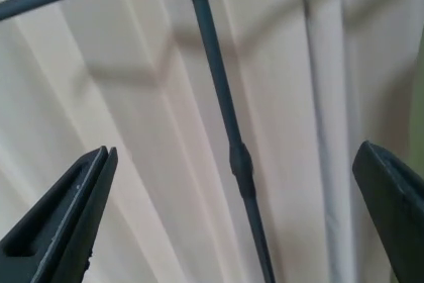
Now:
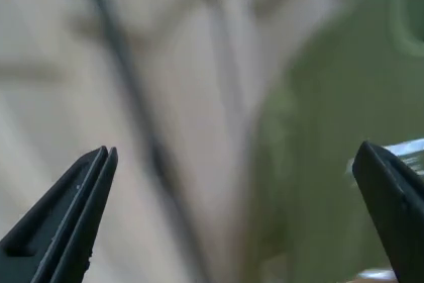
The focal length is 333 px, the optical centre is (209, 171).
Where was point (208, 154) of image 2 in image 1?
[287, 160]
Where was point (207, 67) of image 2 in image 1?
[294, 73]
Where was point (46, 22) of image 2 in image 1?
[149, 31]
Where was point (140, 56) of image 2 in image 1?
[229, 62]
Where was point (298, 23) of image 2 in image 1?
[396, 29]
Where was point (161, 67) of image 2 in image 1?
[248, 73]
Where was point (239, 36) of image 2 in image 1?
[331, 43]
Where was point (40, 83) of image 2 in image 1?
[138, 86]
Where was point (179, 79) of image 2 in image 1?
[264, 85]
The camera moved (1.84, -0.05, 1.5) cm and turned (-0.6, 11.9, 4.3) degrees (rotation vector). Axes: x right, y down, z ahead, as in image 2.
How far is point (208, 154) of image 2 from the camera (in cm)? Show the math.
In image 1: (287, 160)
Lens distortion: small
With the camera's turn undone = (287, 160) rotated by (0.6, -11.9, -4.3) degrees = (215, 154)
Parallax in x = 215 - 208 = 7 px, too small to triangulate
Depth by eye ≈ 73.6 cm
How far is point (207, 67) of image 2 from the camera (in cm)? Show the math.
In image 1: (294, 73)
Lens distortion: small
With the camera's turn undone = (294, 73) rotated by (0.6, -11.9, -4.3) degrees = (216, 69)
Parallax in x = 216 - 207 = 9 px, too small to triangulate
Depth by eye ≈ 60.2 cm
